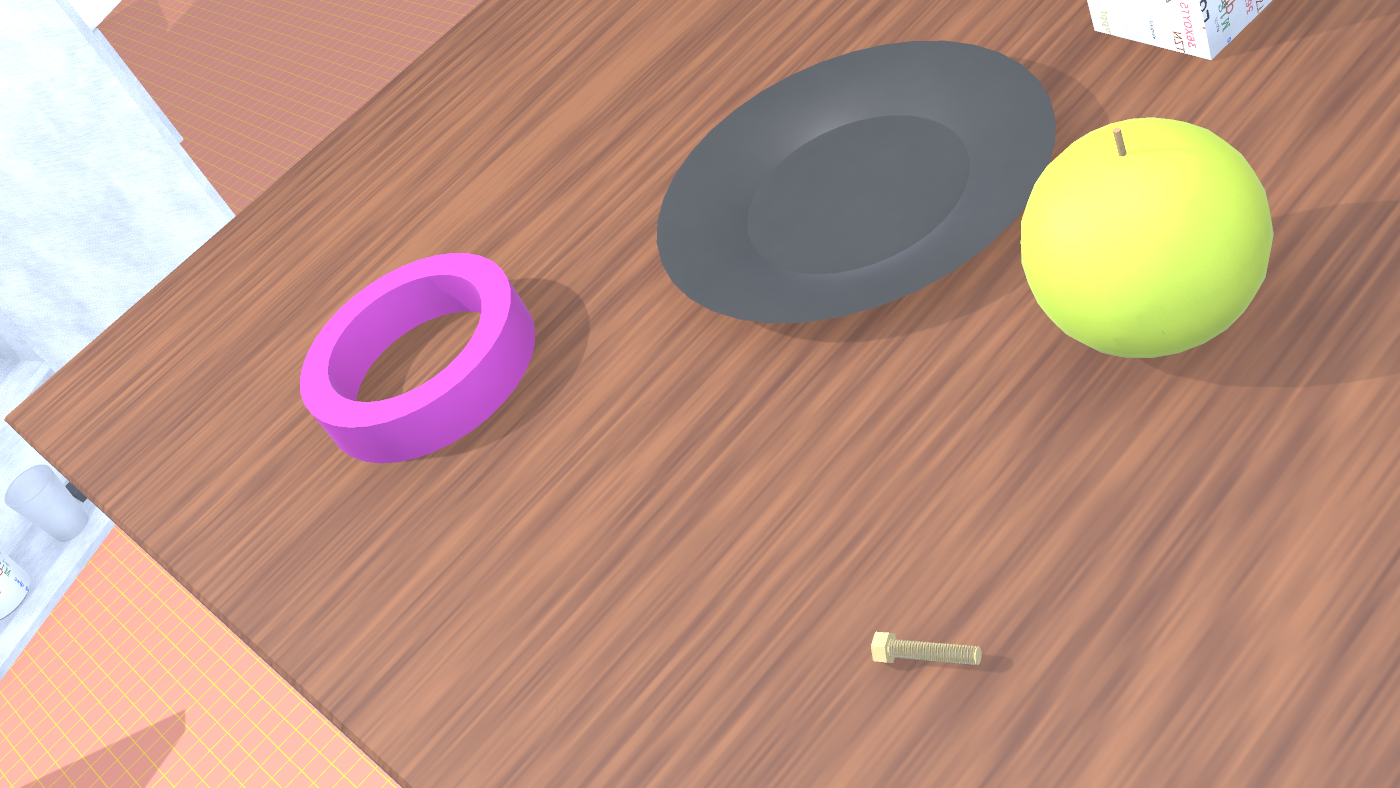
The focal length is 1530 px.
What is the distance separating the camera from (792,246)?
2.114 ft

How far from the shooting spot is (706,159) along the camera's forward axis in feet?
2.277

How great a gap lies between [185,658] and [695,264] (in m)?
1.500

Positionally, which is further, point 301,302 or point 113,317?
point 113,317

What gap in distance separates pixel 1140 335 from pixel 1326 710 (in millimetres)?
133

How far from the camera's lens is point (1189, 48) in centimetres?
63.2

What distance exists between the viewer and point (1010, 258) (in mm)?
595

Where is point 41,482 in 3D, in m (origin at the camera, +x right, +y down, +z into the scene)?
(-0.938, 0.126, 2.184)

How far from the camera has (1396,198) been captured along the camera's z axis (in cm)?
54.1

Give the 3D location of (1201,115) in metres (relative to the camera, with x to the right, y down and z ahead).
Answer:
(0.199, -0.111, 0.609)

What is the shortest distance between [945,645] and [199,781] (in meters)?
1.512

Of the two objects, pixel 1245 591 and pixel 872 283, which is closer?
pixel 1245 591

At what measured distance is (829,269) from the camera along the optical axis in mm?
625

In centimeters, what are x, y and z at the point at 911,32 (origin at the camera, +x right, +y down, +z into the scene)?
(10.0, -17.1, 72.4)

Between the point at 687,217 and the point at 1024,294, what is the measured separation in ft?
0.534

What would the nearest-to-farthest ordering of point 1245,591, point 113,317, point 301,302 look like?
point 1245,591
point 301,302
point 113,317

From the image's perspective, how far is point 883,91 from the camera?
2.248 feet

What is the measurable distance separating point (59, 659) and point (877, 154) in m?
1.717

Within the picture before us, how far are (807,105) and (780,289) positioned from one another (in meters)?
0.121

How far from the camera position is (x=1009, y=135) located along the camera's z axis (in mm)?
627

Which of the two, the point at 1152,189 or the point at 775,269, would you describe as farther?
the point at 775,269

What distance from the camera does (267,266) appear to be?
80.5 cm

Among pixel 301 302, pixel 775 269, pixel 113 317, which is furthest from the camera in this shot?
pixel 113 317
